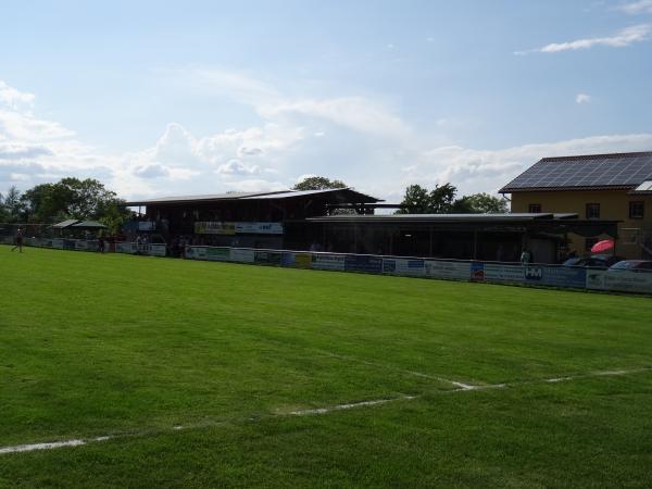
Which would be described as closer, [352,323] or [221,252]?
[352,323]

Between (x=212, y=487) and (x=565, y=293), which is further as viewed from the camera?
(x=565, y=293)

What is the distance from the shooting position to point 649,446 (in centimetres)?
596

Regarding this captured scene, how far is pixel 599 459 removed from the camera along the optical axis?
553 cm

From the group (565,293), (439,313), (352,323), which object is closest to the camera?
(352,323)

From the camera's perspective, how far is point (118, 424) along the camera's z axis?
19.6 feet

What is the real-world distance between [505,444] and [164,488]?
9.92 ft

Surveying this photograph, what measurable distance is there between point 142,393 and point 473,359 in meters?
5.28

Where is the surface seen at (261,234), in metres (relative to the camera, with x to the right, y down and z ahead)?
(-5.86, -0.94, 58.66)

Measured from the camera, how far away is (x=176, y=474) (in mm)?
4859

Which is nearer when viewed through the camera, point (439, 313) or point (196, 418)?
point (196, 418)

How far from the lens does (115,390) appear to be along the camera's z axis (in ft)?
23.7

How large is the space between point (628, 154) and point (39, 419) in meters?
60.0

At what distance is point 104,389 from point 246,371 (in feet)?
6.36

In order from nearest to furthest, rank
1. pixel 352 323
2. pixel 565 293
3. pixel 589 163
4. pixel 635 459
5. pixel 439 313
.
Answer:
pixel 635 459 < pixel 352 323 < pixel 439 313 < pixel 565 293 < pixel 589 163

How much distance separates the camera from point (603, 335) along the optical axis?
13.9m

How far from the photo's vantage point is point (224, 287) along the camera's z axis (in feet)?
76.1

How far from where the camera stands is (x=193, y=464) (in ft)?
16.6

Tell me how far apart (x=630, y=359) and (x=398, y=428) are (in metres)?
6.44

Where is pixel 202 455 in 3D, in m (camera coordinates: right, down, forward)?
(-1.00, 1.71, 5.24)

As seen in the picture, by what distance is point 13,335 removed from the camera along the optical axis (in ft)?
34.8

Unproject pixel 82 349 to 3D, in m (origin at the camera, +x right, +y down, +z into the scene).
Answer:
(-3.63, 1.56, 9.63)

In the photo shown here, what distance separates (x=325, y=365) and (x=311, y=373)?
1.92 feet
